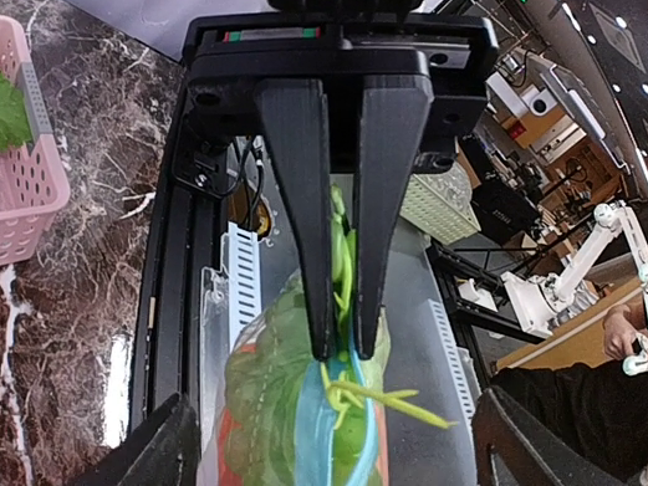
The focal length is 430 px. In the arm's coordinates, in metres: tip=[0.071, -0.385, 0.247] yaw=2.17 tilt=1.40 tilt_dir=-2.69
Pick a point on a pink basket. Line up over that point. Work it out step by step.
Pink basket: at (3, 236)
Going straight down, the gripper lands at: (319, 423)
Gap right in the picture ≈ -0.124 m
Gap up in the picture ≈ 0.116 m
Picture right, in the arm's axes = (cos(yaw), sin(yaw)) = (cos(2.17), sin(2.17)) = (-0.564, 0.826)
Picture up, in the arm's axes = (-sin(yaw), cos(yaw)) = (-0.826, -0.564)
Move = gap right · picture right + gap up · picture up = -0.124 · (-0.564, 0.826) + 0.116 · (-0.826, -0.564) = (-0.026, -0.168) m
Goal = tip + move = (0.071, -0.385) + (-0.026, -0.168) = (0.045, -0.553) m
Distance to move = √((-0.026)² + (-0.168)²) = 0.170 m
Lined up before the move (within 0.02 m)? 0.170 ≥ 0.02, so no
